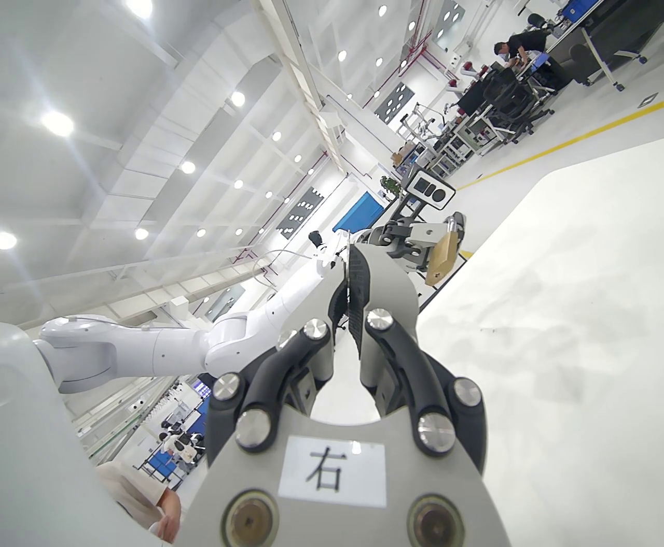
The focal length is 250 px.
Query: Say which is more distant from the camera: the surface at 141,30 or the surface at 111,160.
(A) the surface at 141,30 (B) the surface at 111,160
Result: (B)
Query: Estimate the camera's range to the surface at 110,222.
(A) 13.78 m (B) 3.16 m (C) 6.59 m (D) 1.51 m
Result: (B)
Query: How much more remote from the camera is the surface at 235,277 than the surface at 565,483?
(A) 6.05 m (B) 13.20 m
Result: (A)
Query: Give me the direct distance from the surface at 111,160 to the surface at 141,30.
(A) 0.78 m (B) 1.46 m
Result: (B)
Query: Which has more distance from the camera: the surface at 555,351 or the surface at 129,245?
(A) the surface at 555,351 (B) the surface at 129,245
Result: (B)
Query: dist the surface at 110,222 to the surface at 235,277?
(A) 4.58 m (B) 2.29 m (C) 3.24 m
Result: (C)
